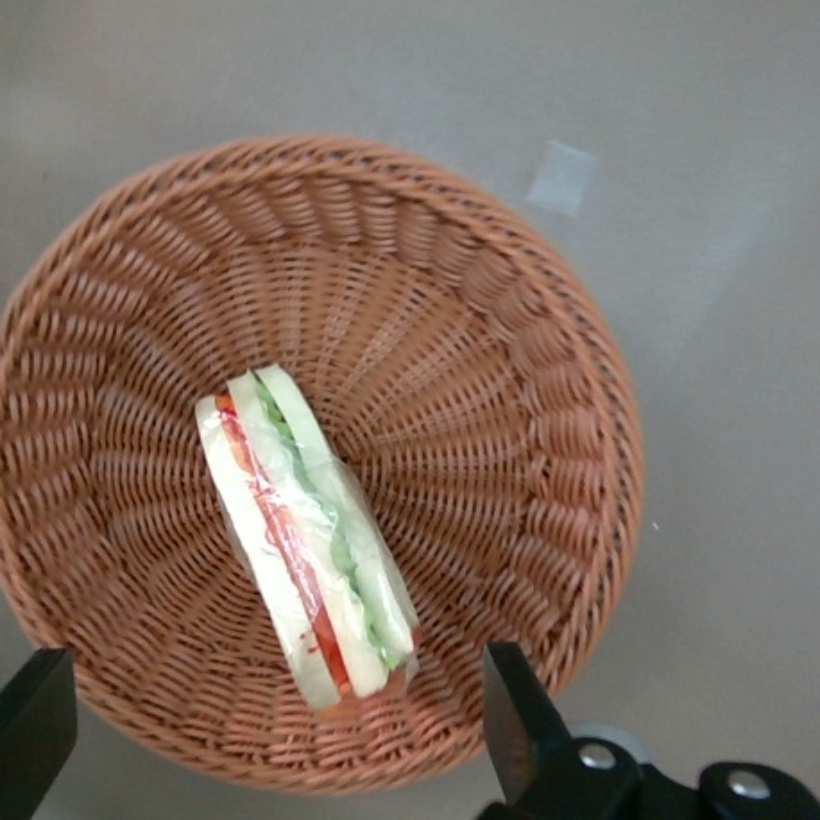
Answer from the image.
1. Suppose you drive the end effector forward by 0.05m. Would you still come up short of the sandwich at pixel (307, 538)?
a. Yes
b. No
a.
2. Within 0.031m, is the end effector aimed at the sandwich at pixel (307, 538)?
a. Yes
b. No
a.
